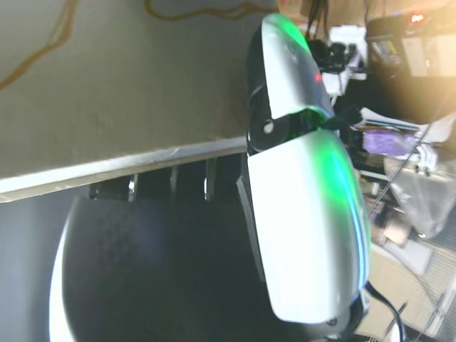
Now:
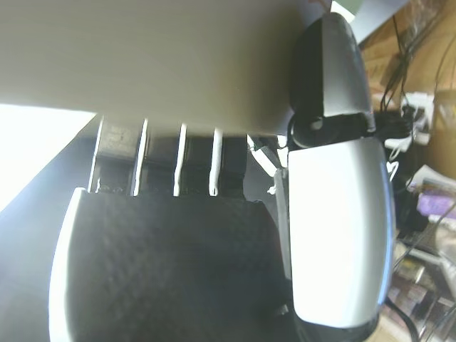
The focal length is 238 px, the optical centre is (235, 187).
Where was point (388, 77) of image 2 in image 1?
[309, 3]
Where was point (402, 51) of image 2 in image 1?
out of view
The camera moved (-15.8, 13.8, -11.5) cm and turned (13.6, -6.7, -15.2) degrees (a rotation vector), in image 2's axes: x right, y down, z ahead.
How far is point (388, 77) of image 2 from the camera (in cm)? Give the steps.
Match in image 1: (309, 3)
Lens distortion: too large to triangulate
Estimated depth ≈ 93.0 cm
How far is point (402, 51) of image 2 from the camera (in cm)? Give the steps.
Match in image 1: out of view, so can't triangulate
Estimated depth ≈ 90.2 cm
